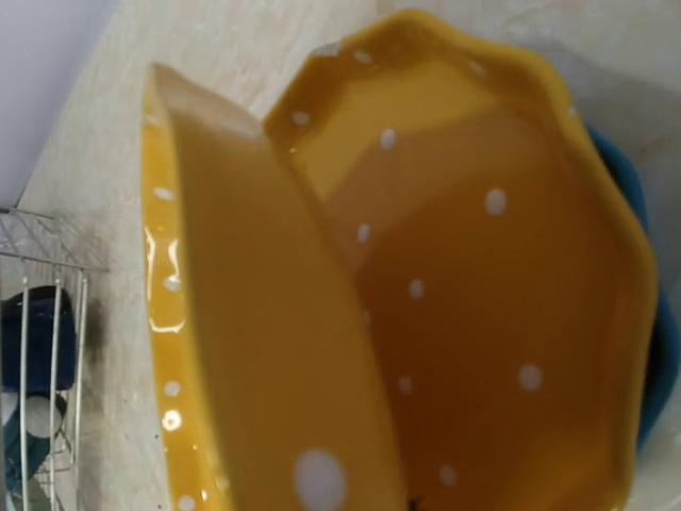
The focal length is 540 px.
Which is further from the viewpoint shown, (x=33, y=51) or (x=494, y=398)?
(x=33, y=51)

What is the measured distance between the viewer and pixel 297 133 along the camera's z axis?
0.216 m

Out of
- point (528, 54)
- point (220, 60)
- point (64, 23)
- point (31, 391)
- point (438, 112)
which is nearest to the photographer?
point (528, 54)

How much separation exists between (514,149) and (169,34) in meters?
0.333

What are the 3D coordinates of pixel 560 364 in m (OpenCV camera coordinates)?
(0.057, 0.027, 0.129)

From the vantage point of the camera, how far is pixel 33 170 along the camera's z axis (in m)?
0.756

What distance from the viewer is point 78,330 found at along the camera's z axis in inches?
18.07

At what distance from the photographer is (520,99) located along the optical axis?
13.4 cm

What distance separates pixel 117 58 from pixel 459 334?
45.5cm

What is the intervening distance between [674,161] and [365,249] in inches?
4.05

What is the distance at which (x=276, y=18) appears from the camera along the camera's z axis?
28.3 centimetres

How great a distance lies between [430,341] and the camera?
16.5 centimetres

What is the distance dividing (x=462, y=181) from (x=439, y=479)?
0.091 m

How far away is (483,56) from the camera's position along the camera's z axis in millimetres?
130

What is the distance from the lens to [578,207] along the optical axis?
12.5 centimetres

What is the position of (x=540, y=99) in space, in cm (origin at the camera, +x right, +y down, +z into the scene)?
(4.9, -3.8, 12.3)

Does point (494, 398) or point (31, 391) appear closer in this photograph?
point (494, 398)

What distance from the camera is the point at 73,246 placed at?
0.569m

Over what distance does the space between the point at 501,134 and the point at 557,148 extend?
0.071 ft

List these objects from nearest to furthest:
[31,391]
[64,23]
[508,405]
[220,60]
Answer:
[508,405], [220,60], [31,391], [64,23]

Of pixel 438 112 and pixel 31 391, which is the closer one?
pixel 438 112

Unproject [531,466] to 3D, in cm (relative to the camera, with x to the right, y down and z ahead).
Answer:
(5.2, 5.6, 13.5)

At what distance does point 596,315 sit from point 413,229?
6.7 centimetres
